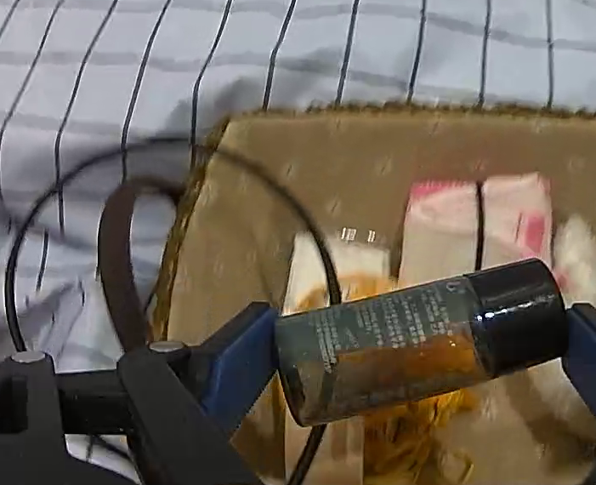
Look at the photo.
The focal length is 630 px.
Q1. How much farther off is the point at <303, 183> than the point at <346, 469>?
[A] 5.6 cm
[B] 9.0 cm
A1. [B] 9.0 cm

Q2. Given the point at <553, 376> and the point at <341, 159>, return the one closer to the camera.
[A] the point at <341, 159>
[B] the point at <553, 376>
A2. [B] the point at <553, 376>

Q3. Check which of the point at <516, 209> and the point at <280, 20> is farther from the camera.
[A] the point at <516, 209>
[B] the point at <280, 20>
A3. [B] the point at <280, 20>

